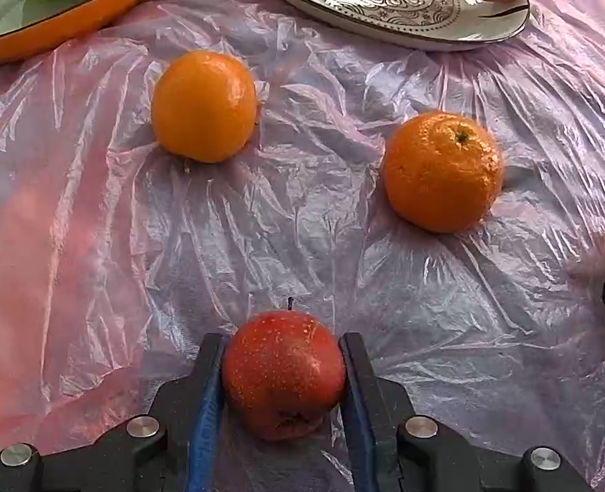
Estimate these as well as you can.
Prompt: the depth at the spot at (139, 340) (inches)?
Response: 4.6 inches

Prompt: Say the depth of the spot at (110, 448). [inches]
Response: 2.7 inches

Prompt: When you look at this picture and think about how far things are from the camera, which would you say is nearer, the spot at (58, 83) or the spot at (570, 357)?
Response: the spot at (570, 357)

Prompt: Judging from the image, how far is the spot at (58, 83) from the spot at (139, 340) (inches)?
Response: 4.7 inches

Prompt: I need to know: is the spot at (356, 450) nearer the camera than the spot at (229, 172) is?
Response: yes

Prompt: What's the distance between the spot at (110, 448) and the spot at (229, 172) (inches)?
Response: 4.2 inches

